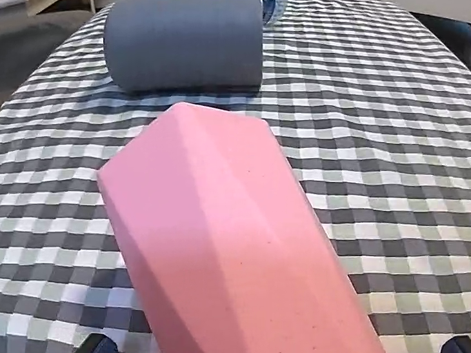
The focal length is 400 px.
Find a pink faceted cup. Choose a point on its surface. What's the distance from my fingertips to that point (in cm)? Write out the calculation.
Where the fingertips would meet: at (278, 329), depth ≈ 13.1 cm
Pink faceted cup: at (238, 288), depth ≈ 8.9 cm
Forward = object depth − fingertip depth = 8.9 − 13.1 = -4.2 cm
Right of the fingertips ≈ -0.9 cm
Down from the fingertips ≈ -2.1 cm
Straight-line distance = √(forward² + right² + down²) = √((-4.2)² + (-0.9)² + (-2.1)²) = 4.8 cm
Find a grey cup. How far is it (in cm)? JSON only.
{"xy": [183, 43], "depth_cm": 21.9}
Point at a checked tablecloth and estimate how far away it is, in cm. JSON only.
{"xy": [455, 198], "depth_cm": 19.2}
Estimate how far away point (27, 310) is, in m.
0.136
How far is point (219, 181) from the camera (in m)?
0.102
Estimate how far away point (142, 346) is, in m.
0.131
